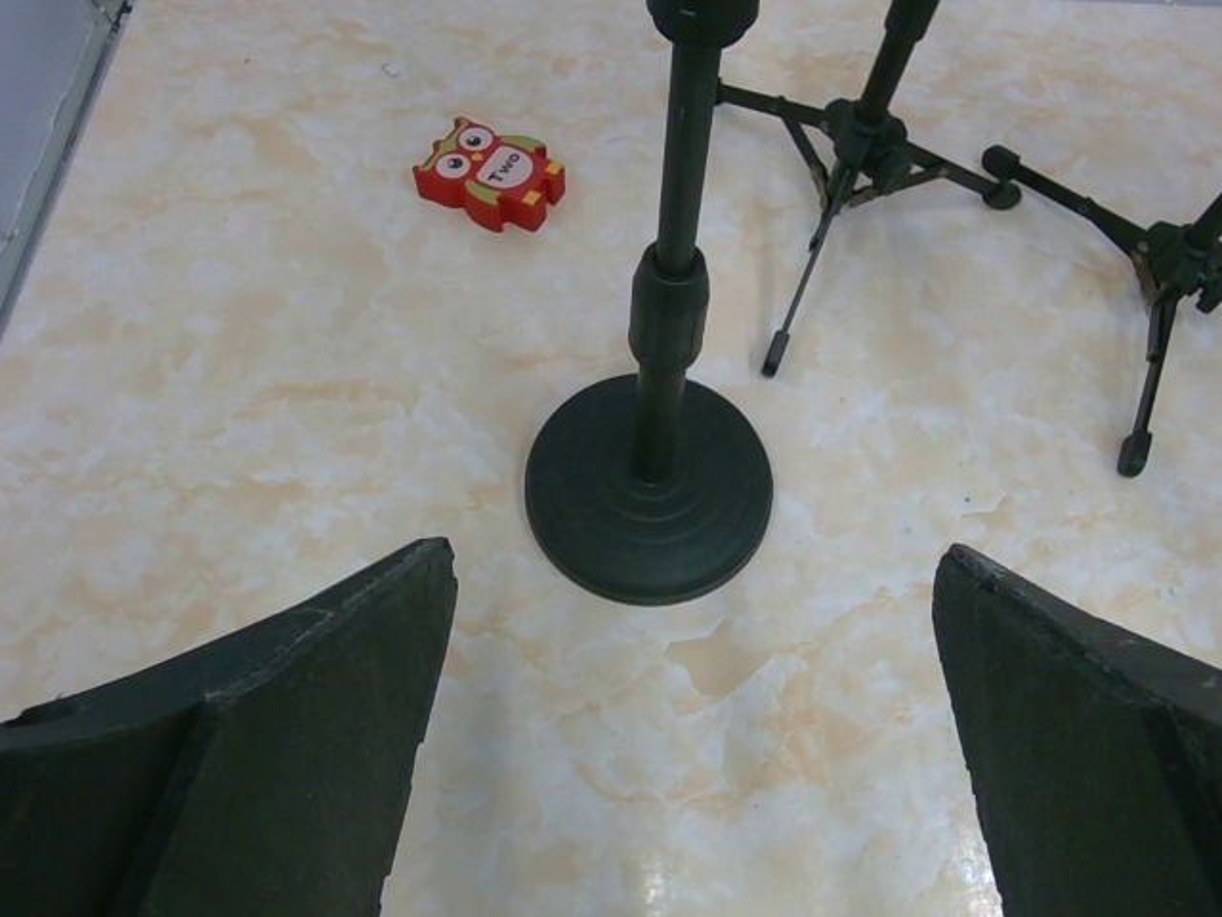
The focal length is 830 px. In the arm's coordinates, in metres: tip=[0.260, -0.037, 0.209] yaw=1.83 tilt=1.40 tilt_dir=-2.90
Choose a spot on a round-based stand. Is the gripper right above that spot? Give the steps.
Round-based stand: pixel (646, 543)
Spot straight below the gripper: (647, 764)
Offset right in the image ~ -0.003 m
Offset up in the image ~ 0.086 m
Image right, in the arm's axes = (cos(yaw), sin(yaw)) = (cos(1.83), sin(1.83)) = (-0.256, 0.967)
Image up, in the arm's axes = (-sin(yaw), cos(yaw)) = (-0.967, -0.256)
Move = offset right * image right + offset up * image up = -0.003 * (-0.256, 0.967) + 0.086 * (-0.967, -0.256) = (-0.082, -0.025) m
Goal = tip + move = (0.260, -0.037) + (-0.082, -0.025) = (0.178, -0.062) m
Distance to move = sqrt((-0.082)**2 + (-0.025)**2) = 0.086 m
Lined up (within 0.02 m)? 0.086 >= 0.02, so no
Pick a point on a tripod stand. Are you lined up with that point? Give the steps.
Tripod stand: pixel (860, 125)
Spot straight below the gripper: (647, 764)
Offset right in the image ~ 0.095 m
Offset up in the image ~ 0.289 m
Image right, in the arm's axes = (cos(yaw), sin(yaw)) = (cos(1.83), sin(1.83)) = (-0.256, 0.967)
Image up, in the arm's axes = (-sin(yaw), cos(yaw)) = (-0.967, -0.256)
Move = offset right * image right + offset up * image up = 0.095 * (-0.256, 0.967) + 0.289 * (-0.967, -0.256) = (-0.304, 0.018) m
Goal = tip + move = (0.260, -0.037) + (-0.304, 0.018) = (-0.044, -0.019) m
Distance to move = sqrt((-0.304)**2 + 0.018**2) = 0.305 m
Lined up (within 0.02 m)? 0.305 >= 0.02, so no
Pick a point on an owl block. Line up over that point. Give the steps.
Owl block: pixel (489, 172)
Spot straight below the gripper: (647, 764)
Offset right in the image ~ -0.092 m
Offset up in the image ~ 0.289 m
Image right, in the arm's axes = (cos(yaw), sin(yaw)) = (cos(1.83), sin(1.83)) = (-0.256, 0.967)
Image up, in the arm's axes = (-sin(yaw), cos(yaw)) = (-0.967, -0.256)
Move = offset right * image right + offset up * image up = -0.092 * (-0.256, 0.967) + 0.289 * (-0.967, -0.256) = (-0.256, -0.163) m
Goal = tip + move = (0.260, -0.037) + (-0.256, -0.163) = (0.004, -0.200) m
Distance to move = sqrt((-0.256)**2 + (-0.163)**2) = 0.303 m
Lined up to begin with (within 0.02 m)? 0.303 >= 0.02, so no
